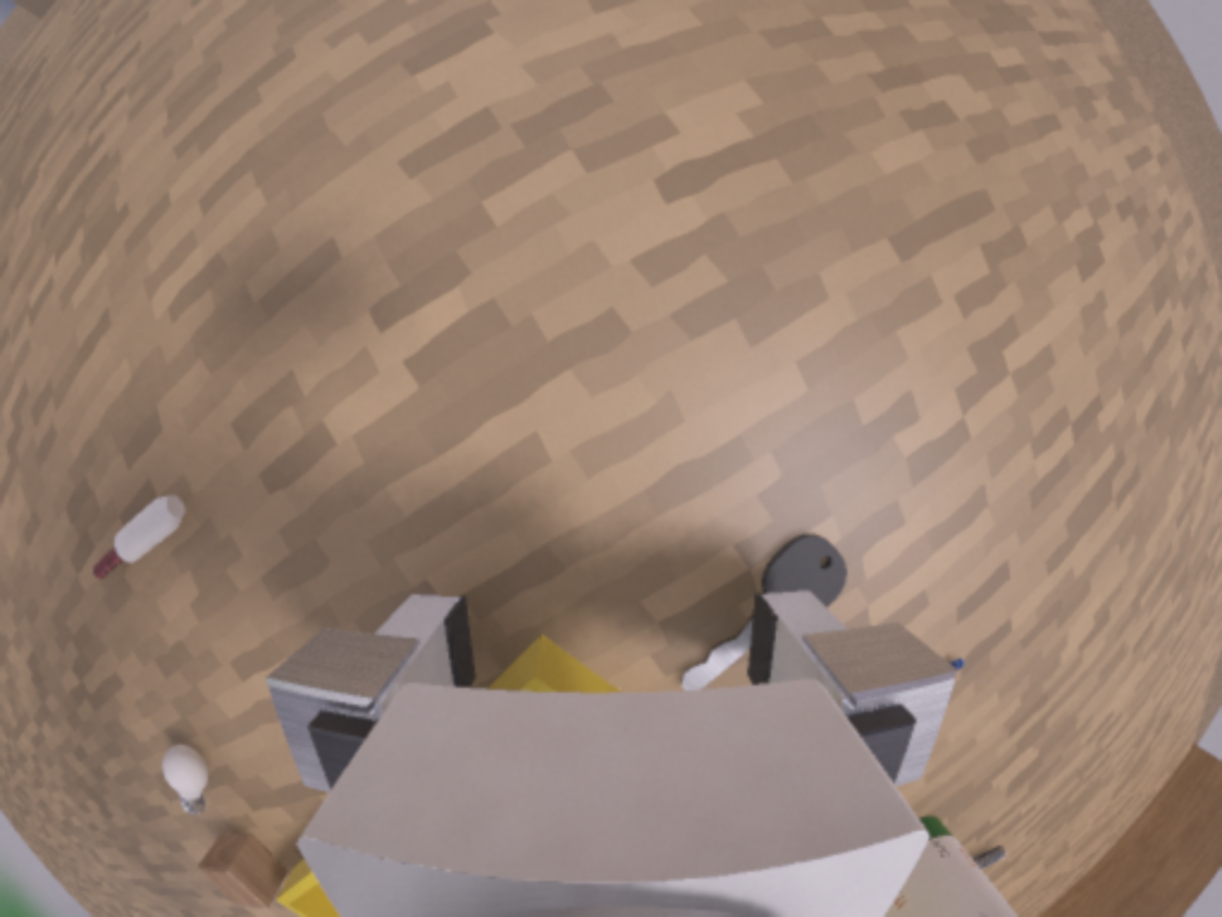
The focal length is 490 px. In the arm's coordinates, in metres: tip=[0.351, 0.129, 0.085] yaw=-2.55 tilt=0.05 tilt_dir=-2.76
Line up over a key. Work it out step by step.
Key: at (779, 574)
Going straight down, the gripper lands at: (609, 622)
Gap right in the picture: about 0.044 m
Gap up in the picture: about 0.012 m
Picture right, in the arm's axes = (cos(yaw), sin(yaw)) = (cos(-2.55), sin(-2.55)) = (-0.830, -0.558)
Picture up, in the arm's axes = (-sin(yaw), cos(yaw)) = (0.558, -0.830)
Move = gap right * picture right + gap up * picture up = 0.044 * (-0.830, -0.558) + 0.012 * (0.558, -0.830) = (-0.030, -0.035) m
New position = tip + move = (0.351, 0.129) + (-0.030, -0.035) = (0.321, 0.094) m
Distance to move = sqrt((-0.030)^2 + (-0.035)^2) = 0.046 m
Already lined up (within 0.02 m)? 0.046 >= 0.02, so no
